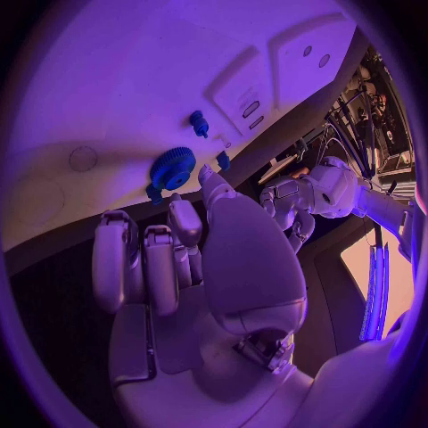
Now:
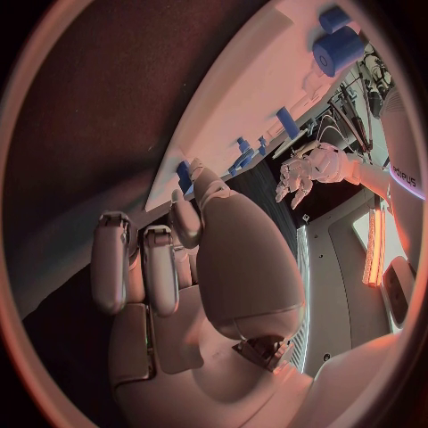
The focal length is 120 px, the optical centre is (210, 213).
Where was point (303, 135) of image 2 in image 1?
[292, 161]
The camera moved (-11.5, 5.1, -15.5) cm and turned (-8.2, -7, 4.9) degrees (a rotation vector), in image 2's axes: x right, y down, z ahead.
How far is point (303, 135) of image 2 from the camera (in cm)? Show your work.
Same point in image 1: (292, 161)
Lens distortion: too large to triangulate
Depth by eye ≈ 119.1 cm
